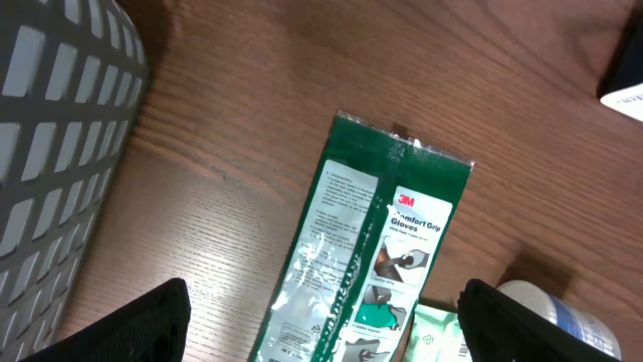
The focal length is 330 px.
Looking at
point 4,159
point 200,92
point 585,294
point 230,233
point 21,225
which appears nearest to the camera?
point 4,159

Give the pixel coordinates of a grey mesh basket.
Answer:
[50,151]

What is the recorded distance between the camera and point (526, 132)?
12.68 inches

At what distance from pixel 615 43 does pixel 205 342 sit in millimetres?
496

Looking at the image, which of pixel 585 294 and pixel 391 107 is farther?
pixel 585 294

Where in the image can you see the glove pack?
(377, 250)

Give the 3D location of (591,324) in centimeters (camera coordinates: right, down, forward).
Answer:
(24.3, 13.0, 29.4)

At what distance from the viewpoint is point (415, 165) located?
0.990 ft

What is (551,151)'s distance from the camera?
1.078 feet

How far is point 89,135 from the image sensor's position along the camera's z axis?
0.179m

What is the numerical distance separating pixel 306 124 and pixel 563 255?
30.9 centimetres

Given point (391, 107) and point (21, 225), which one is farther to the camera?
point (391, 107)

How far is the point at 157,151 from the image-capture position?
0.280 meters

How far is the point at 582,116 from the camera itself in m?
0.327

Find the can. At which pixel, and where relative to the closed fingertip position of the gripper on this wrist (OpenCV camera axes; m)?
[563,314], offset (0.211, 0.084, 0.189)

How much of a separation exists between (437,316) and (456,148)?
16.8 centimetres

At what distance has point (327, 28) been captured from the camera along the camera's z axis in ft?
0.929

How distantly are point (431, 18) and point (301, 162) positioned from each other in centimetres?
17.5

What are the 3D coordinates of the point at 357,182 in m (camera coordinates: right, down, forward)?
(0.029, 0.001, 0.295)

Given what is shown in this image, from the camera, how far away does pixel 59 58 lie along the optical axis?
0.430 ft
